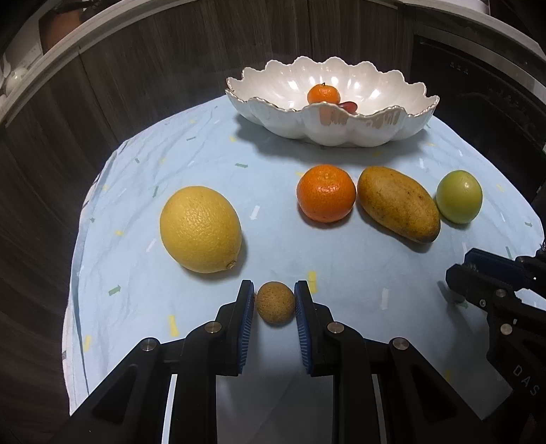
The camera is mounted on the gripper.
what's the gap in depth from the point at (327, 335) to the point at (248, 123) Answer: Around 8.6 inches.
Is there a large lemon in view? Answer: Yep.
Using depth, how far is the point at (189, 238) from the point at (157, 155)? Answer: Around 8.4 inches.
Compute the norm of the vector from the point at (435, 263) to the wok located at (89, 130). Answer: No wok visible.
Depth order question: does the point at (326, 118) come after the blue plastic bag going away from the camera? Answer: No blue plastic bag in this image.
